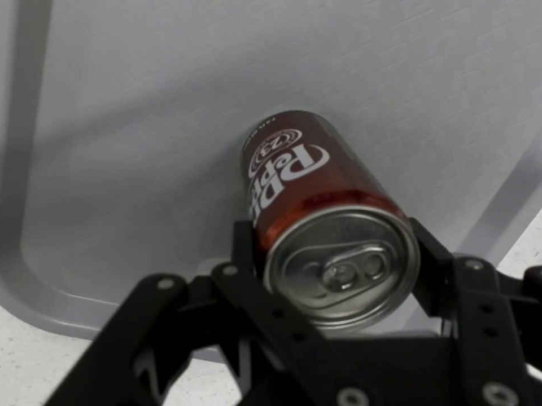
Which is farther out, pixel (500, 268) or the red can seen at (297, 163)?
A) the red can seen at (297, 163)
B) pixel (500, 268)
B
Which is farther out, pixel (85, 317) or pixel (197, 60)?
A) pixel (197, 60)
B) pixel (85, 317)
B
Which is farther out, pixel (405, 89) or pixel (333, 287)?
A) pixel (405, 89)
B) pixel (333, 287)
A
